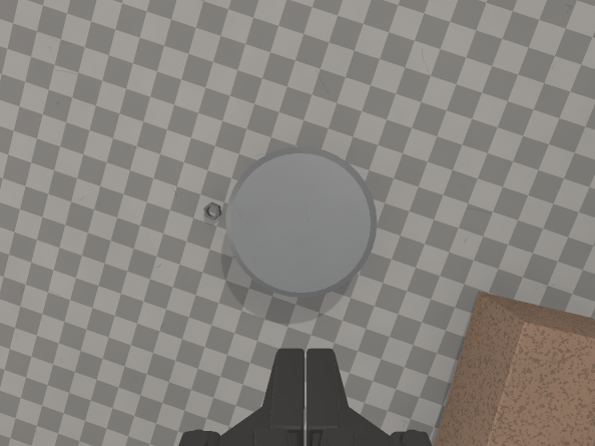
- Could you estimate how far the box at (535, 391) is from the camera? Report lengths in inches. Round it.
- ~7 in
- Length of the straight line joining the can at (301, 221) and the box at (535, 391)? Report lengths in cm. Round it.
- ~15 cm
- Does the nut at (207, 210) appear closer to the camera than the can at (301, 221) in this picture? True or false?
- false
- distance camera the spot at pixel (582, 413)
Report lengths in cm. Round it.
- ~18 cm
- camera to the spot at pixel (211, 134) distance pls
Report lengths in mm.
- ~235 mm
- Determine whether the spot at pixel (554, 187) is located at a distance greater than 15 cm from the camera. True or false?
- true
